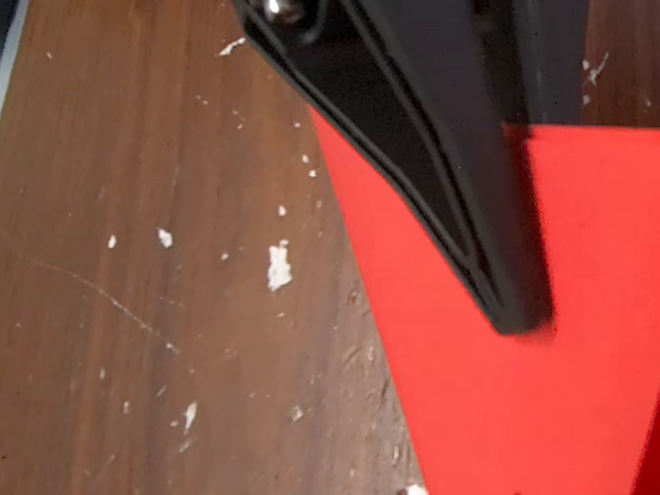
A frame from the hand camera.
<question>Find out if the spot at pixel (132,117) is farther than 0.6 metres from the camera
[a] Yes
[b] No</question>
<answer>[b]</answer>
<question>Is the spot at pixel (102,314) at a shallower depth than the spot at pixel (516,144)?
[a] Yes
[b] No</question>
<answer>[b]</answer>
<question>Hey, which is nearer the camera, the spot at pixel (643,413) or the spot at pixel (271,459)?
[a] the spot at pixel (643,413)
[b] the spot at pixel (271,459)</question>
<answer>[a]</answer>
